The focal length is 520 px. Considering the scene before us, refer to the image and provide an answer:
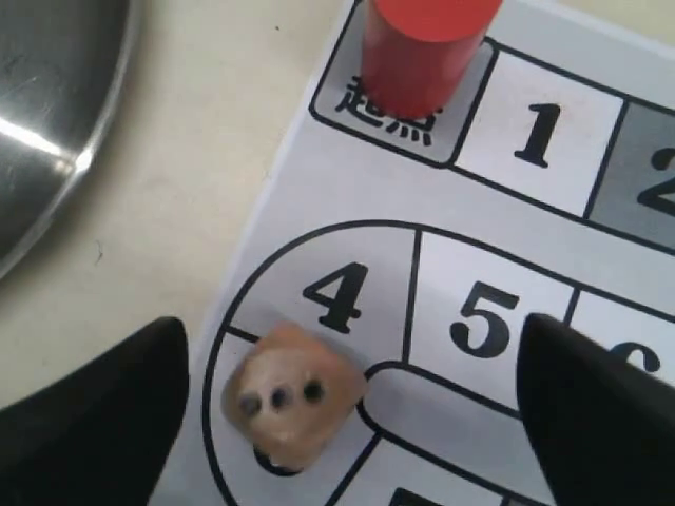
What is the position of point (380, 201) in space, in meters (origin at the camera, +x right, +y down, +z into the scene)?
(0.015, -0.010, 0.176)

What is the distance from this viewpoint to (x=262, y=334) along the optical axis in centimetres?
17.0

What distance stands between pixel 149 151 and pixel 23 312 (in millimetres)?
66

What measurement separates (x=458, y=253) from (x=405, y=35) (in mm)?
76

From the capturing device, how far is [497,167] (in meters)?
0.177

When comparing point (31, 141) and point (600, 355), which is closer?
point (600, 355)

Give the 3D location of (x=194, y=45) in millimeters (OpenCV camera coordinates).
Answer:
(-50, -66, 184)

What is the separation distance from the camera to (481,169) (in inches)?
6.97

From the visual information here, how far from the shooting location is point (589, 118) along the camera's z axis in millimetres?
180

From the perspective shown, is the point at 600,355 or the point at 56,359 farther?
the point at 56,359

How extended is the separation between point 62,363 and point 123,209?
53mm

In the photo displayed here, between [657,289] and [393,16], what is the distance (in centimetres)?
12.3

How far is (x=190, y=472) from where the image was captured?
164mm

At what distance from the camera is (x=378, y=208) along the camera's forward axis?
6.90 inches

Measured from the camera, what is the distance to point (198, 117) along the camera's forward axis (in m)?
0.180

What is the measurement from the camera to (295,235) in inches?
6.86

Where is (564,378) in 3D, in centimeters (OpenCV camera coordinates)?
(4.3, 2.7, 9.8)

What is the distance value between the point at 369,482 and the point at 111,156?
0.136 m

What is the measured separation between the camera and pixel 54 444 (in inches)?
2.68

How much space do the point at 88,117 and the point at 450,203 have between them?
122mm

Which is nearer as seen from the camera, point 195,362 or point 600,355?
point 600,355
